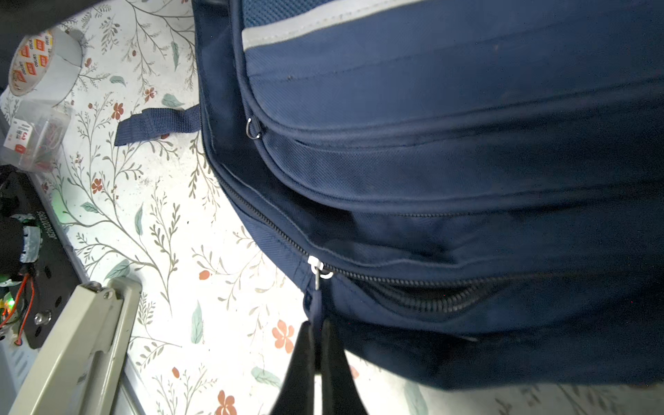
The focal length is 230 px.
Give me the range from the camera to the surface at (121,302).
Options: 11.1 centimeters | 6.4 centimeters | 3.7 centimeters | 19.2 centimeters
19.2 centimeters

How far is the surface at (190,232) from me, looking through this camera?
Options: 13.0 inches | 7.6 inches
7.6 inches

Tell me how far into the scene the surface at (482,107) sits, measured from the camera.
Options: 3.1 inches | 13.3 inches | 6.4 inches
3.1 inches

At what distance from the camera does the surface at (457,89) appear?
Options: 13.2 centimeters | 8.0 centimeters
8.0 centimeters

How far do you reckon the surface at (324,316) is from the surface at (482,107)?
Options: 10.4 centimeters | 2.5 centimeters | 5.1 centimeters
10.4 centimeters

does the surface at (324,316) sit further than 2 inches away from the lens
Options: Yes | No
Yes

